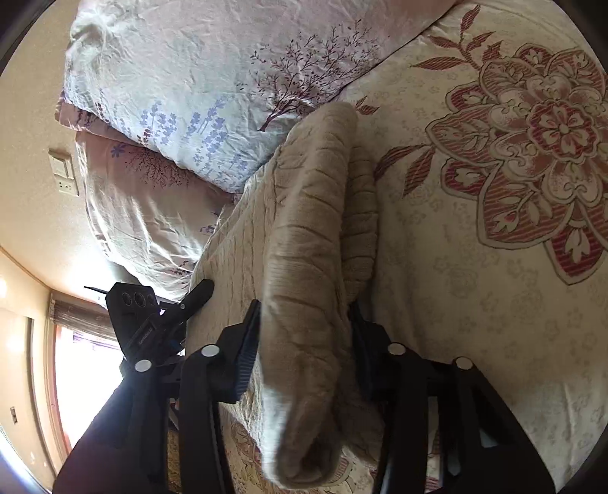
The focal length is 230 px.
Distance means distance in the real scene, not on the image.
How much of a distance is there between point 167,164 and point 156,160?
0.062 ft

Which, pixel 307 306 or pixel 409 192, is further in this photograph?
pixel 409 192

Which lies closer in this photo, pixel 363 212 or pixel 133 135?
pixel 363 212

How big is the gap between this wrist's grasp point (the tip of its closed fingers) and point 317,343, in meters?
0.047

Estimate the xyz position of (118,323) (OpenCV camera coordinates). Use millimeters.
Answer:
(-190, 79, 176)

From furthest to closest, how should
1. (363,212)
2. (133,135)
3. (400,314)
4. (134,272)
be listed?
(134,272), (133,135), (363,212), (400,314)

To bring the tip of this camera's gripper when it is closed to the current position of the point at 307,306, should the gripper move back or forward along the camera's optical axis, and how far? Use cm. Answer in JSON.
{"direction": "back", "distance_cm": 4.3}

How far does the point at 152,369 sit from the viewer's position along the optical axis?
0.063 meters

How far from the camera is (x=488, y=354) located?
0.060 m

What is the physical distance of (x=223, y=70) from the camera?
0.132 m

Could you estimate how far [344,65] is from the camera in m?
0.143

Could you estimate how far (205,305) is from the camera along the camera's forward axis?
18.0 cm

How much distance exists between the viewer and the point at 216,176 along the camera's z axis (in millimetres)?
269

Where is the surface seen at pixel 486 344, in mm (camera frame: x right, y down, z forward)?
(68, 36, 62)

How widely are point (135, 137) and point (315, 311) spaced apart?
29.7 centimetres

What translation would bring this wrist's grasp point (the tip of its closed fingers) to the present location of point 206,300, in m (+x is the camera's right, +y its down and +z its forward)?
(-0.082, 0.008, 0.051)

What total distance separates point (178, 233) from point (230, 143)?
7.22 inches

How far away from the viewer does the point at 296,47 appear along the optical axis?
12.1cm

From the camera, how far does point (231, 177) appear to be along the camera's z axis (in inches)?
10.49

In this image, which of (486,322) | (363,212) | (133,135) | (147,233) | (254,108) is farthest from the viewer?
(147,233)

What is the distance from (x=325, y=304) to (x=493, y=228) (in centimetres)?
7.7

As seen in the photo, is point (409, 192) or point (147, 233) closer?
point (409, 192)

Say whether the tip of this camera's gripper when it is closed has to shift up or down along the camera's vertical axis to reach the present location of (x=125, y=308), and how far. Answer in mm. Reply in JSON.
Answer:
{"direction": "down", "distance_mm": 27}

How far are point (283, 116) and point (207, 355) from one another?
198 millimetres

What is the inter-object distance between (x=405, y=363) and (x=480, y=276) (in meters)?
0.045

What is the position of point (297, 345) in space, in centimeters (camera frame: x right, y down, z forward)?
(-0.2, 3.6, 8.0)

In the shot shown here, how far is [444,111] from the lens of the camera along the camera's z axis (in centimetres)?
9.6
